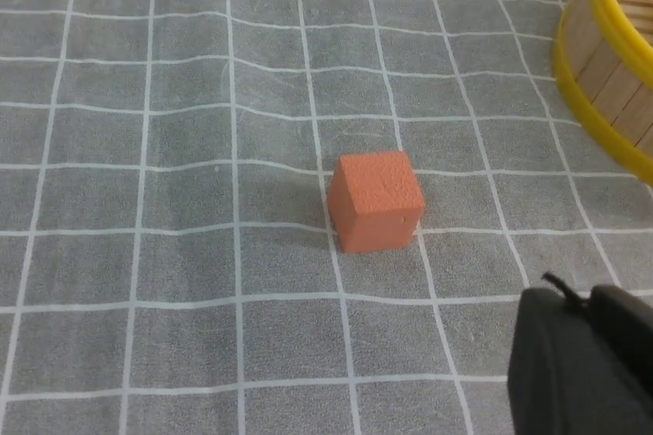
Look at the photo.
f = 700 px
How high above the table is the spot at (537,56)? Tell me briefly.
It's 0.00 m up.
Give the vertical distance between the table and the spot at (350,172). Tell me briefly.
Its height is 0.03 m.
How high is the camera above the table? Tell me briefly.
It's 0.29 m up.
